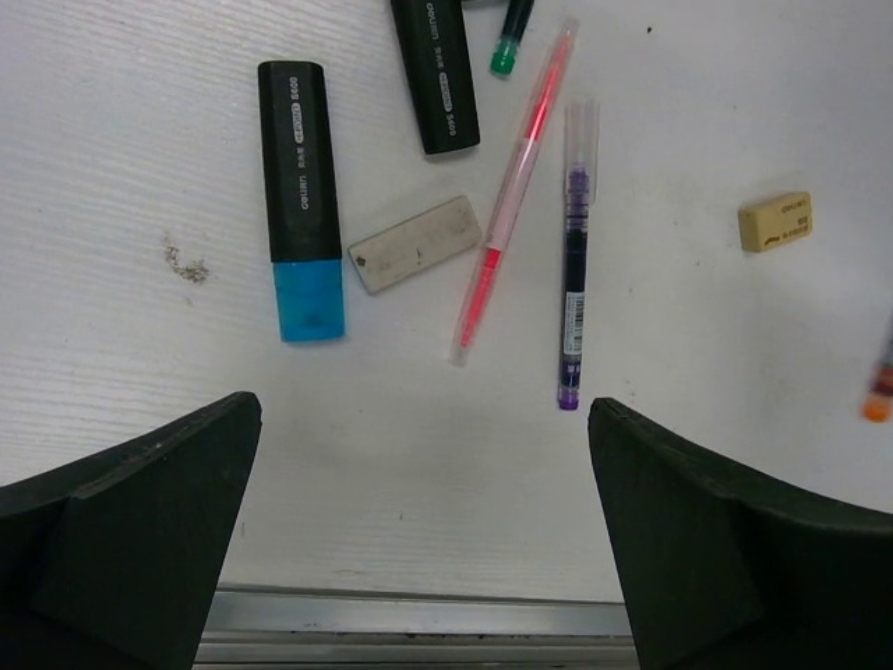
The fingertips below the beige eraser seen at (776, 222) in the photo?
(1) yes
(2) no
(1) yes
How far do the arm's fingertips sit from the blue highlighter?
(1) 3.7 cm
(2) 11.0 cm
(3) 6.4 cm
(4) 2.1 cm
(2) 11.0 cm
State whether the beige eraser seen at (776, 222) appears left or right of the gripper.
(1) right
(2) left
(1) right
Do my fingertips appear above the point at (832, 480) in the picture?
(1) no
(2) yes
(2) yes
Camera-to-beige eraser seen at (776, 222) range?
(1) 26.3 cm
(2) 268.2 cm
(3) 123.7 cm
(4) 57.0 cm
(1) 26.3 cm
